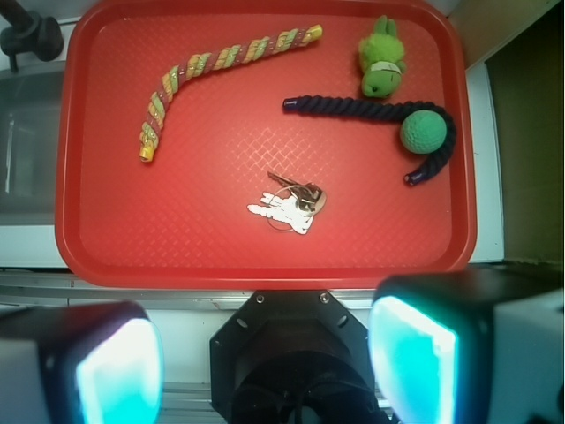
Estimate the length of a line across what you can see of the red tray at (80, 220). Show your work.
Physical size ≈ 40.9 cm
Opposite edges: (59, 144), (471, 144)
Apparent size = 471 − 59 = 412 px
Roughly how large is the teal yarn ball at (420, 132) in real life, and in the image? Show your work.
Physical size ≈ 4.2 cm
Opposite edges: (400, 132), (447, 132)
Apparent size = 447 − 400 = 47 px
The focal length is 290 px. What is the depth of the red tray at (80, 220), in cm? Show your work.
Distance from the camera = focal length × physical size / apparent size = 290 × 40.9 / 412 = 28.8 cm
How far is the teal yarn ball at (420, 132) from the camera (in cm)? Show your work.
Distance from the camera = focal length × physical size / apparent size = 290 × 4.2 / 47 = 25.9 cm
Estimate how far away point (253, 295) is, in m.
0.27
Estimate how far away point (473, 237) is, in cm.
27.6
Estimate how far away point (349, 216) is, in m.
0.29
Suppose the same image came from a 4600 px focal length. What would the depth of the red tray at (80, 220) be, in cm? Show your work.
Distance from the camera = focal length × physical size / apparent size = 4600 × 40.9 / 412 = 456.7 cm
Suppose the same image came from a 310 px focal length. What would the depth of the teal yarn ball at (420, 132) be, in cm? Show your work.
Distance from the camera = focal length × physical size / apparent size = 310 × 4.2 / 47 = 27.7 cm
